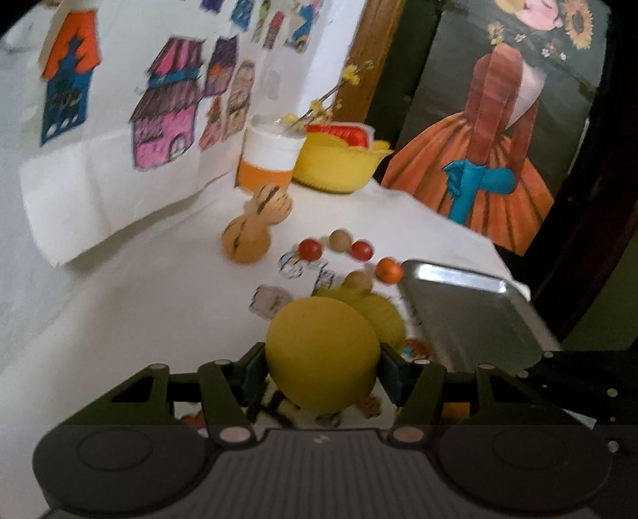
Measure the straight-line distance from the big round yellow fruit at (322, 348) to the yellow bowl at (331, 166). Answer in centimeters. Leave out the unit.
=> 37.6
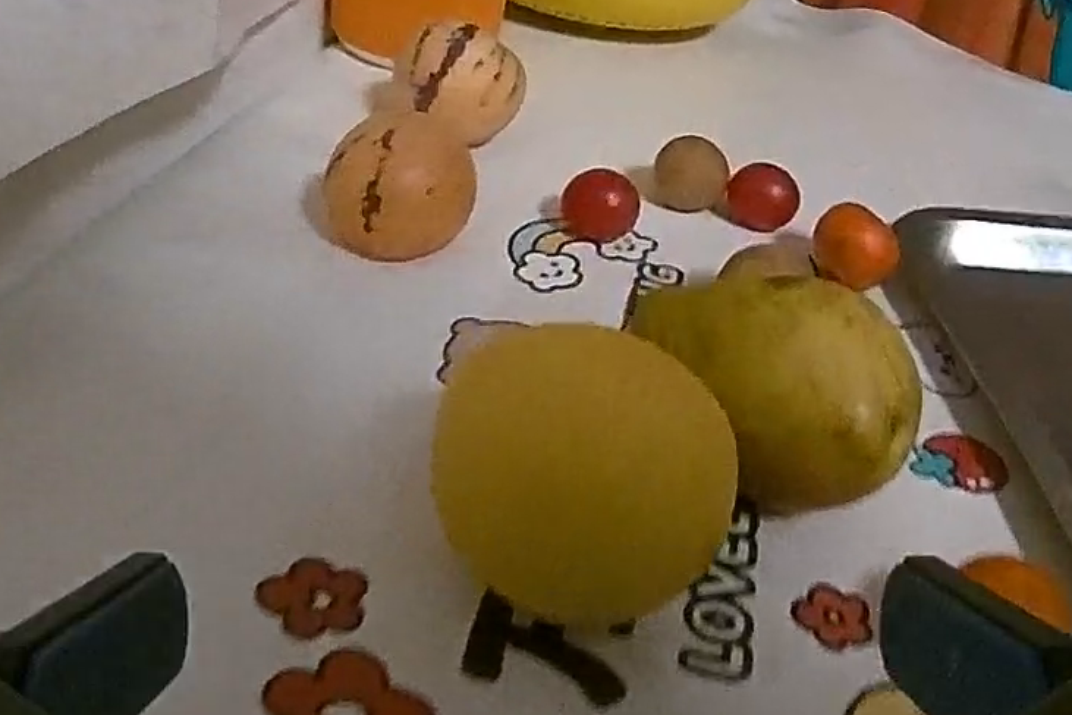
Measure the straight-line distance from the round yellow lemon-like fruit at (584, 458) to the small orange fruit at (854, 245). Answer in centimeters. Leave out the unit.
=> 18.7
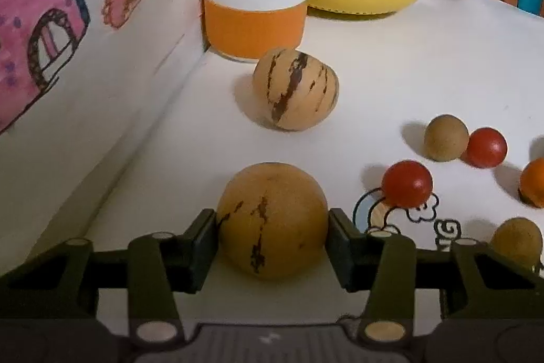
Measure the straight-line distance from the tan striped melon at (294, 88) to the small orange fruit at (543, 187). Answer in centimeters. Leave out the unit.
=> 14.7
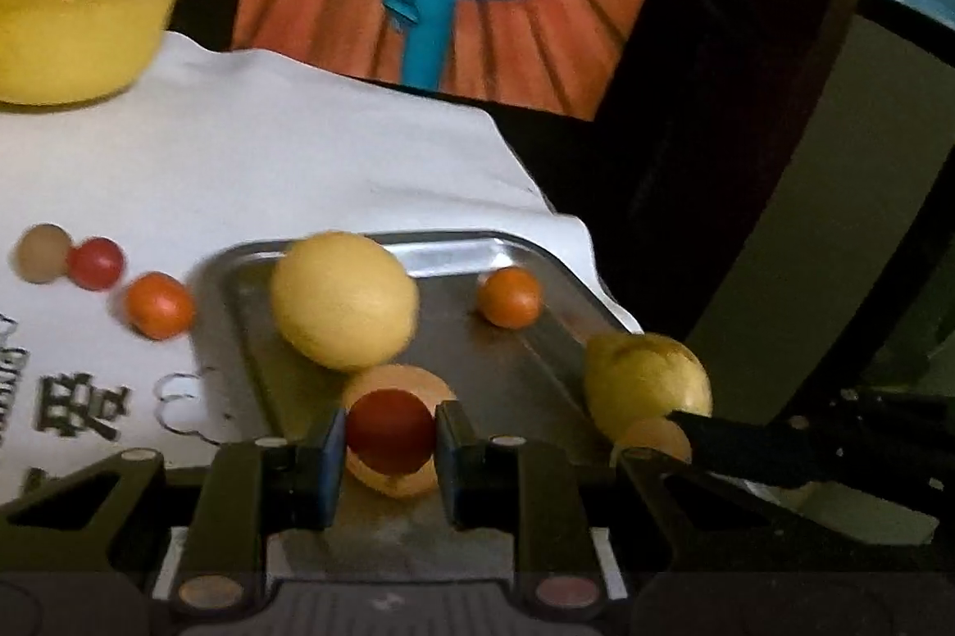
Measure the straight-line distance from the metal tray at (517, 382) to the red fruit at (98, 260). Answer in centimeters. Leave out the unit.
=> 19.8
